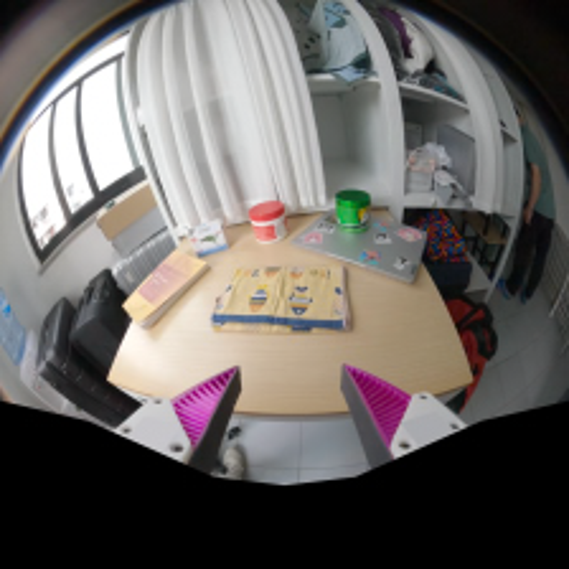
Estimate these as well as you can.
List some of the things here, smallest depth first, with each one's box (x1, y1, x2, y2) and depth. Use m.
1. folded yellow cloth: [211, 267, 348, 333]; 0.436 m
2. silver laptop: [292, 211, 427, 282]; 0.457 m
3. green plastic container: [335, 188, 371, 234]; 0.488 m
4. yellow book: [122, 249, 208, 328]; 0.543 m
5. white jar with red lid: [249, 201, 287, 244]; 0.547 m
6. cardboard box: [97, 180, 157, 241]; 0.750 m

